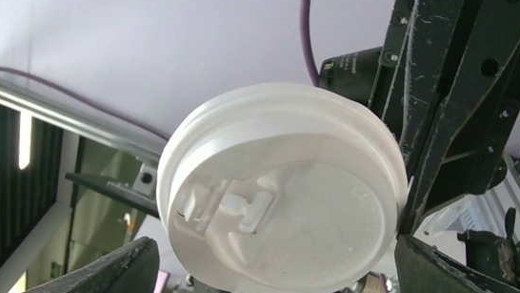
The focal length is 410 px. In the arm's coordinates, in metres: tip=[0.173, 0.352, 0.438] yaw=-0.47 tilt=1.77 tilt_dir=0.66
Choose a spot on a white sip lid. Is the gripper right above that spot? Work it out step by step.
White sip lid: pixel (283, 184)
Going straight down, the gripper lands: right of the picture
Error right in the picture ~ 0.027 m, after correcting for the viewing angle (in raw pixels, the point is left of the landing spot)
Error up in the picture ~ -0.014 m
Picture right, in the arm's axes = (cos(yaw), sin(yaw)) = (cos(-0.47), sin(-0.47)) = (0.892, -0.453)
Picture up, in the arm's axes = (-sin(yaw), cos(yaw)) = (0.453, 0.892)
Move = error right * picture right + error up * picture up = 0.027 * (0.892, -0.453) + (-0.014) * (0.453, 0.892) = (0.018, -0.025) m
New position = tip + move = (0.173, 0.352) + (0.018, -0.025) = (0.191, 0.327) m
Distance to move = sqrt(0.018**2 + (-0.025)**2) = 0.031 m
Lined up (within 0.02 m)? 0.031 >= 0.02, so no
